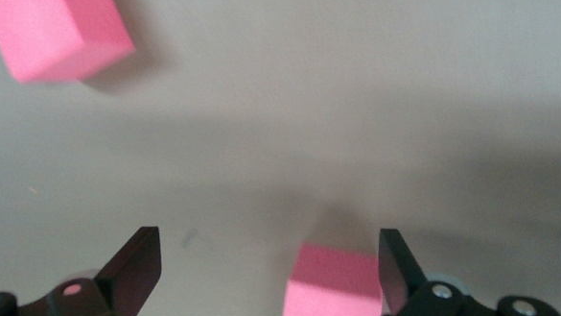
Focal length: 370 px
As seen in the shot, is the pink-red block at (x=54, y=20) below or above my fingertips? The pink-red block at (x=54, y=20) appears above the fingertips in the shot.
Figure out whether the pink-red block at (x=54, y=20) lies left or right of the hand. Looks like left.
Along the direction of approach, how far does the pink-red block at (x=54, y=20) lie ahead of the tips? Approx. 90 millimeters.
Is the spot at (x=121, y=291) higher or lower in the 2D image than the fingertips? The spot at (x=121, y=291) is lower in the 2D image.
